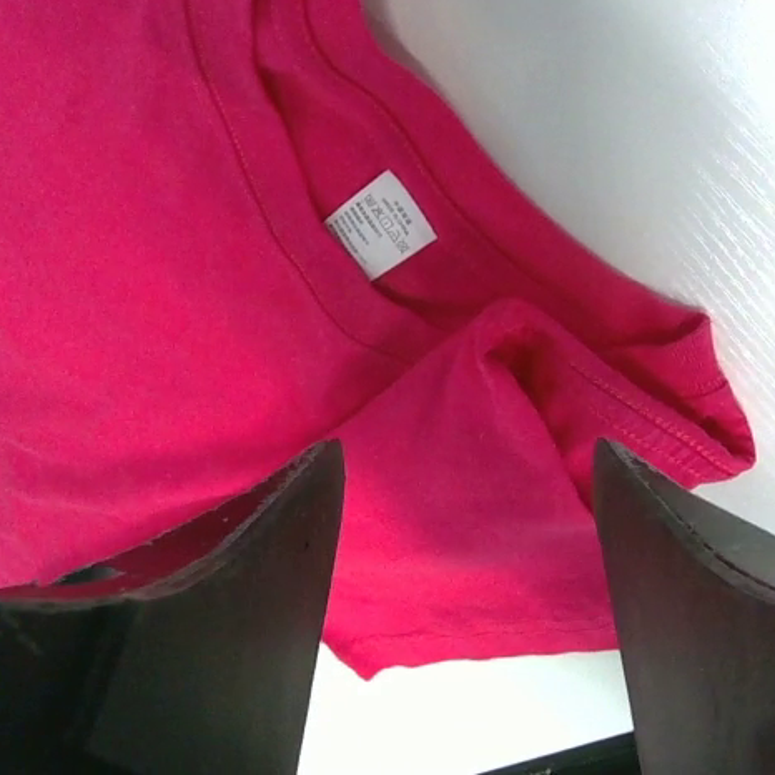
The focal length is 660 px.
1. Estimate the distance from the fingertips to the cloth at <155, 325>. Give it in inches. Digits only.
6.7
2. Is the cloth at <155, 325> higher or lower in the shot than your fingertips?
higher
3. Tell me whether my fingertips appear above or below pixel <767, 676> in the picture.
above
